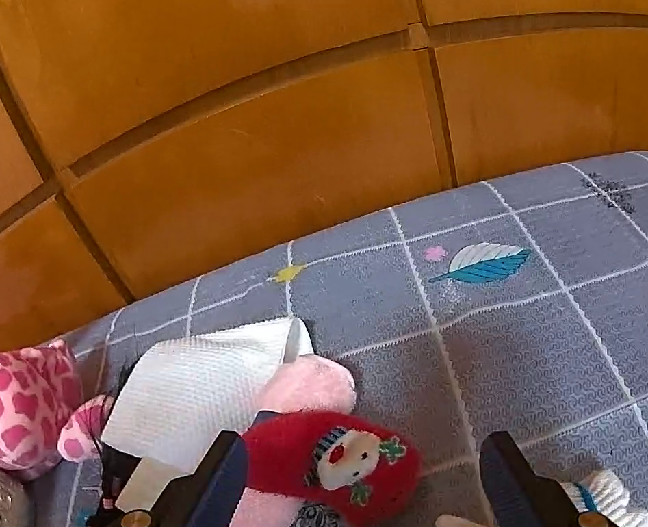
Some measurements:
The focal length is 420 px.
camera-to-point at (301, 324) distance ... 30 cm
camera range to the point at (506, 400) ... 23 cm
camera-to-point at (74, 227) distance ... 41 cm
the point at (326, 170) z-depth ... 43 cm
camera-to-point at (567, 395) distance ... 21 cm
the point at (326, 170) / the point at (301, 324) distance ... 19 cm
